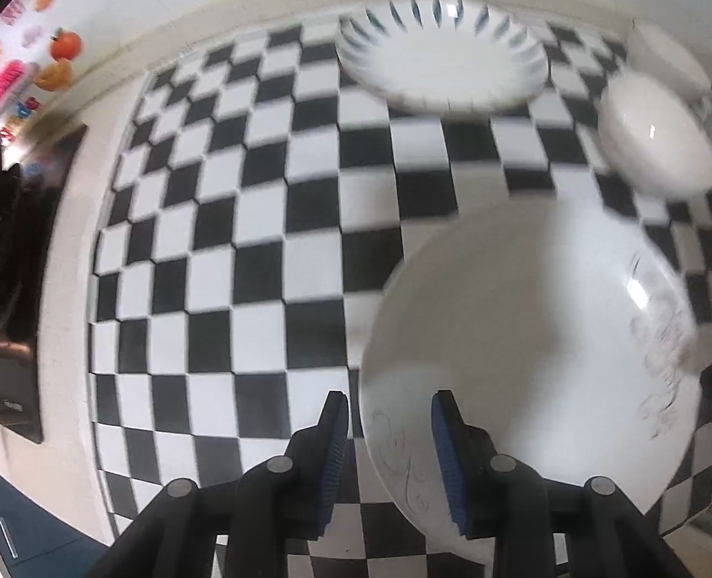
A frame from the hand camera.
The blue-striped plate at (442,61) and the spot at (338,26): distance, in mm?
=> 121 millimetres
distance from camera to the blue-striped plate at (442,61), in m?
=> 0.242 metres
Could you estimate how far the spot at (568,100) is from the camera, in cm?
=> 22.0 centimetres
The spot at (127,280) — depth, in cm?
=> 23.7 centimetres
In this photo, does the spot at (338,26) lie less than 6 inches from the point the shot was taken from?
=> no
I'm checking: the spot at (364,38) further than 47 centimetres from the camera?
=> no
